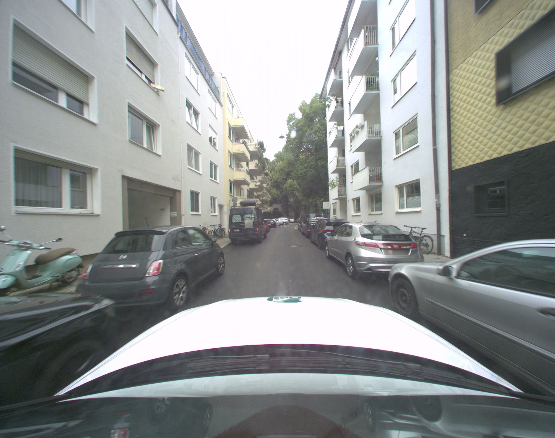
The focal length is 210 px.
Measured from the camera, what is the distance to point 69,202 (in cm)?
582

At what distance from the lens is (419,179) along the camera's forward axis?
881 cm

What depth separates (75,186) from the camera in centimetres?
633

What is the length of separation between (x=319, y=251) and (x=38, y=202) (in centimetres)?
918

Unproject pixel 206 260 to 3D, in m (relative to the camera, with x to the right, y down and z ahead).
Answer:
(-1.77, 1.00, 4.93)

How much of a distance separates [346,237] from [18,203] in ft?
25.9

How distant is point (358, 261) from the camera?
5.05 meters

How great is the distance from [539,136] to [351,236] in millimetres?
4599

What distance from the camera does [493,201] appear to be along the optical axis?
22.2 ft

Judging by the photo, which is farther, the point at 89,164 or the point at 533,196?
the point at 89,164

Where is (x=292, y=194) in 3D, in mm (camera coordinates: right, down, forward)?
(3089, -6248, 57649)

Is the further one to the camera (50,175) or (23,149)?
(50,175)

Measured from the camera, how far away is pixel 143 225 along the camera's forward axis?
11286mm

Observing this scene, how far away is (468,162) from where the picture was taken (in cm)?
640

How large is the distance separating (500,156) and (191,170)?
44.8 feet

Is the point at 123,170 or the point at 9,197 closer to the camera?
the point at 9,197

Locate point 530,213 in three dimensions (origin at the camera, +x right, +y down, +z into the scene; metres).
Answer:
(5.77, -0.09, 4.81)

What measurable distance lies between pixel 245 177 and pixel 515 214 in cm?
2014

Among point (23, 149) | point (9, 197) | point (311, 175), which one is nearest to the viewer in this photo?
point (9, 197)

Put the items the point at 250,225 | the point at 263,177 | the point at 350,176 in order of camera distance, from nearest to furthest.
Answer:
the point at 250,225 < the point at 350,176 < the point at 263,177

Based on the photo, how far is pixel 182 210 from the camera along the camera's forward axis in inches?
461

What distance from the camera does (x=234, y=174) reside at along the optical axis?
21.9 meters

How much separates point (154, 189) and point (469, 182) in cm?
1202
